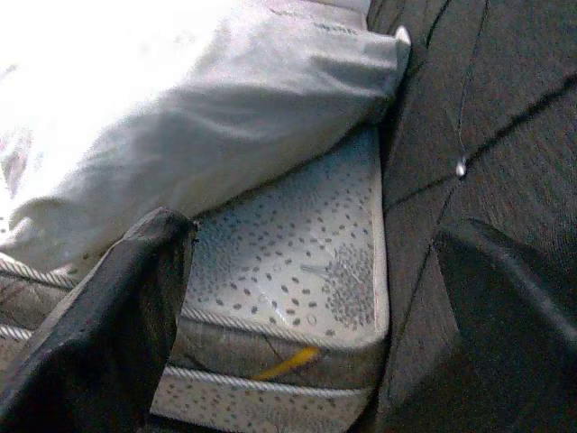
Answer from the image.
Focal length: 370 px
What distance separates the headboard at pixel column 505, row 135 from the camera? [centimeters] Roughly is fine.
24 cm.

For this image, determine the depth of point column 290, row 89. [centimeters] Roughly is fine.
41 cm.

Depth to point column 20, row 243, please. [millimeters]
258 mm.

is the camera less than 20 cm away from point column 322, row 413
No.

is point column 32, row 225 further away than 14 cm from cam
Yes.

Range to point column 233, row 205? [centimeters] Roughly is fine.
46 cm.

